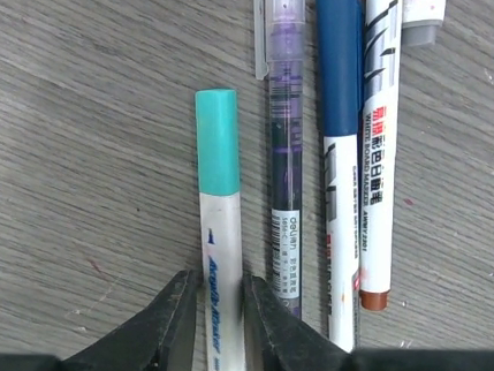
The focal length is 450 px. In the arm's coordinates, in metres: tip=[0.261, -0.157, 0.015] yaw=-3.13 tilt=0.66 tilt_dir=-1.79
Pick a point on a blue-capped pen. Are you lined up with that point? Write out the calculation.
Blue-capped pen: pixel (340, 15)
Going straight down, the gripper lands at: (217, 282)
Error right in the picture ≈ 0.032 m
Error up in the picture ≈ 0.081 m
Picture right, in the arm's axes = (cos(yaw), sin(yaw)) = (cos(-3.13), sin(-3.13)) = (-1.000, -0.012)
Picture up, in the arm's axes = (-sin(yaw), cos(yaw)) = (0.012, -1.000)
Move = error right × picture right + error up × picture up = 0.032 × (-1.000, -0.012) + 0.081 × (0.012, -1.000) = (-0.031, -0.081) m
Goal = tip + move = (0.261, -0.157) + (-0.031, -0.081) = (0.230, -0.238) m
Length of the move = √((-0.031)² + (-0.081)²) = 0.087 m
Lined up (within 0.02 m)? 0.087 ≥ 0.02, so no
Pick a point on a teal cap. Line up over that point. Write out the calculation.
Teal cap: pixel (217, 125)
Going straight down, the gripper lands at: (217, 282)
Error right in the picture ≈ -0.002 m
Error up in the picture ≈ 0.050 m
Picture right, in the arm's axes = (cos(yaw), sin(yaw)) = (cos(-3.13), sin(-3.13)) = (-1.000, -0.012)
Picture up, in the arm's axes = (-sin(yaw), cos(yaw)) = (0.012, -1.000)
Move = error right × picture right + error up × picture up = -0.002 × (-1.000, -0.012) + 0.050 × (0.012, -1.000) = (0.003, -0.050) m
Goal = tip + move = (0.261, -0.157) + (0.003, -0.050) = (0.264, -0.207) m
Length of the move = √(0.003² + (-0.050)²) = 0.050 m
Lined up to begin with (within 0.02 m)? 0.050 ≥ 0.02, so no
